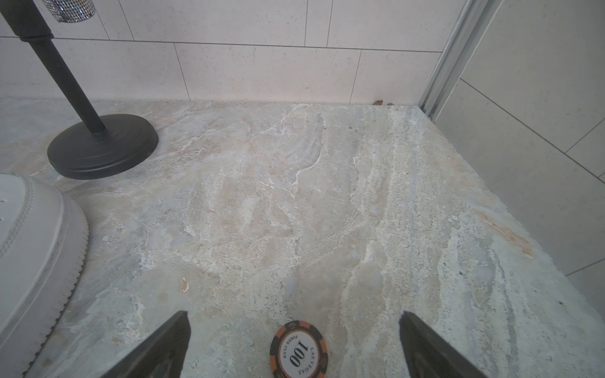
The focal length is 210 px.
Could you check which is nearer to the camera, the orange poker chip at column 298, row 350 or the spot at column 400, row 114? the orange poker chip at column 298, row 350
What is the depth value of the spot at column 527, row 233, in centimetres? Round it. 23 cm
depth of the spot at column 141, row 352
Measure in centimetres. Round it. 7 cm
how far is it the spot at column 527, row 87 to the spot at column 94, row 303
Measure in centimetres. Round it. 48 cm
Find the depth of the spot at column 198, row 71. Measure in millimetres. 369 mm
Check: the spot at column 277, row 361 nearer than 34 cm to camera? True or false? true
